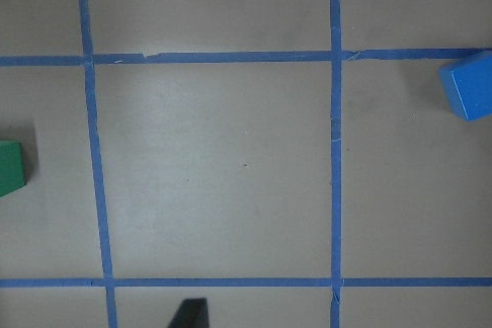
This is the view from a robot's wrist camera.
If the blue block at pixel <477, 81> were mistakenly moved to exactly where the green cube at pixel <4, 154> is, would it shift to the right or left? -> left
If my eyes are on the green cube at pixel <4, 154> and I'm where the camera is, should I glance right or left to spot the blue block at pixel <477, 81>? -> right
